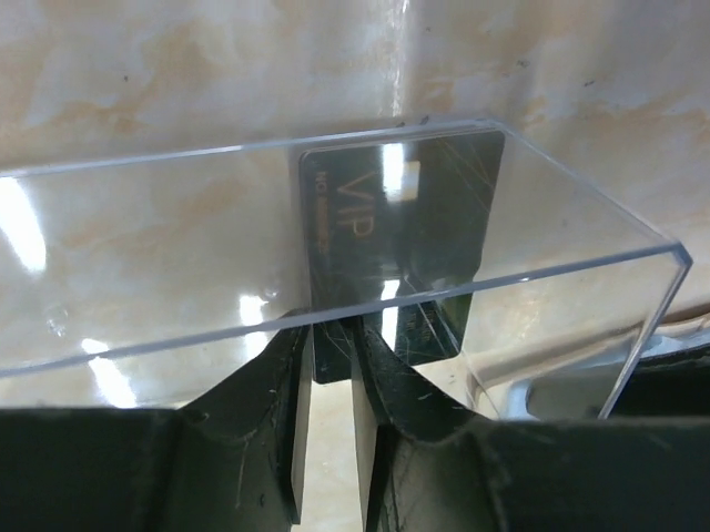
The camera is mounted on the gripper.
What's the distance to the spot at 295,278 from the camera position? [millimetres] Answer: 144 mm
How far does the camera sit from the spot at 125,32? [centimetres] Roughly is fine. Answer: 9 cm
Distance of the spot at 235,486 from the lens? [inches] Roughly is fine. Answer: 2 in
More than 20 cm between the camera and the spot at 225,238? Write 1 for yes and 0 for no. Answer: 0
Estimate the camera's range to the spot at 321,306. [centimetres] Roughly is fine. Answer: 15 cm
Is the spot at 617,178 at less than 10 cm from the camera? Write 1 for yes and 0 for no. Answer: 0
